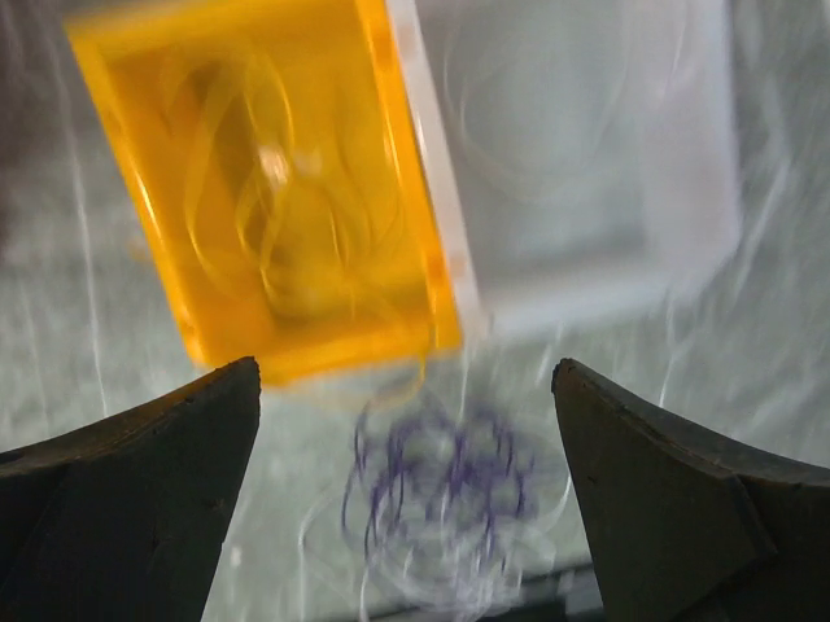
Question: Could you tell me how far to the left or right the white bin at (572, 119) is from the fingers, in mm?
Answer: Right by 82 mm

Question: Tell me whether the jaws would still fall short of the yellow bin at (254, 115) once pushed 100 mm along their axis. (yes/no)
Answer: Yes

Question: Looking at the image, is the yellow bin at (254, 115) situated on the gripper's left or right?
Answer: Left

Question: Would the gripper still be short of the white bin at (572, 119) after advancing 200 mm in the direction it points? (yes/no)
Answer: No

